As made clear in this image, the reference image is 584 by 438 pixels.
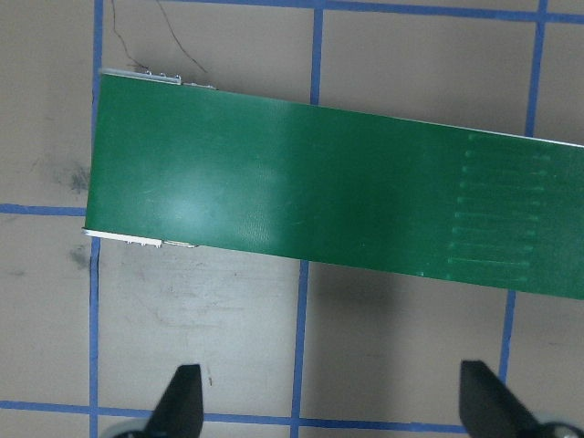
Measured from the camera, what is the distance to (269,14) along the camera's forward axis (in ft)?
1.52

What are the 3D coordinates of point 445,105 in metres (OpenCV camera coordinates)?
(0.167, -0.126, 0.472)

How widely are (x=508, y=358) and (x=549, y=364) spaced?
0.164ft

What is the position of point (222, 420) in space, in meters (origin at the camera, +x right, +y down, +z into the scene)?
(-0.088, 0.241, 0.503)

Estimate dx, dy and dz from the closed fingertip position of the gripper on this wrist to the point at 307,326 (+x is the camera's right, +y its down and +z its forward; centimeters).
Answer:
(0.1, 6.8, 33.2)

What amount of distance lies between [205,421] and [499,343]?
14.15 inches

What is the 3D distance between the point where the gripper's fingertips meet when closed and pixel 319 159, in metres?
0.27

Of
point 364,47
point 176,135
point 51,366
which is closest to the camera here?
point 176,135

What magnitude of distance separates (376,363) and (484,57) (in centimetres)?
37.0

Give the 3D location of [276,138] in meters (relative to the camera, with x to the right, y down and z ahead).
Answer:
(-0.019, -0.077, 0.406)

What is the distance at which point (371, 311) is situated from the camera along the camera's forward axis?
49.1 cm

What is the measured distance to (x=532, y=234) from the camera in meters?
0.41

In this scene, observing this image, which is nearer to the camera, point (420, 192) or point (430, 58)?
point (420, 192)

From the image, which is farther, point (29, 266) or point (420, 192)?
point (29, 266)

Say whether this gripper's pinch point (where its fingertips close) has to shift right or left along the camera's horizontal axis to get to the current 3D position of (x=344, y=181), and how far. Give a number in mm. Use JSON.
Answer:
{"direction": "right", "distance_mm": 35}

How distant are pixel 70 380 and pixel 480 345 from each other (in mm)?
486

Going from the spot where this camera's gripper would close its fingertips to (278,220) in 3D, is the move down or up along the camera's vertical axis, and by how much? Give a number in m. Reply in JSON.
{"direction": "up", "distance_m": 0.056}

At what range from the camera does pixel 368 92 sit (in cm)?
47.1

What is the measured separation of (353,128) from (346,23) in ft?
0.46

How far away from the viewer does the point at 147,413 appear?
50.3 centimetres

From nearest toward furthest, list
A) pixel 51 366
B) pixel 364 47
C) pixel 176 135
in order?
pixel 176 135, pixel 364 47, pixel 51 366

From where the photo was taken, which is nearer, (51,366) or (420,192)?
(420,192)

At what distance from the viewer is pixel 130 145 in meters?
0.41

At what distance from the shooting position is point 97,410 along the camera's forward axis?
0.50m

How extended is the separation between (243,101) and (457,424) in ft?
1.46

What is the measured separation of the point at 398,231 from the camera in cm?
41.1

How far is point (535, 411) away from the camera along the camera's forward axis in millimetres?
502
